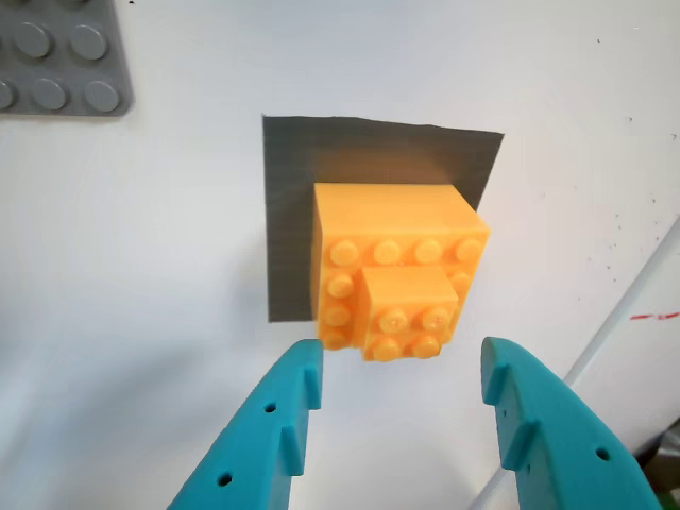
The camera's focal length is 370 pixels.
1. What depth would a depth sensor at the camera report for the small orange brick near (409, 313)? [m] Just the number.
0.063
2. What is the depth value of the point at (635, 262)? [m] Just the number.
0.106
3. how far away is the point at (343, 352) from the camera in this shot
[m] Just the number.
0.109
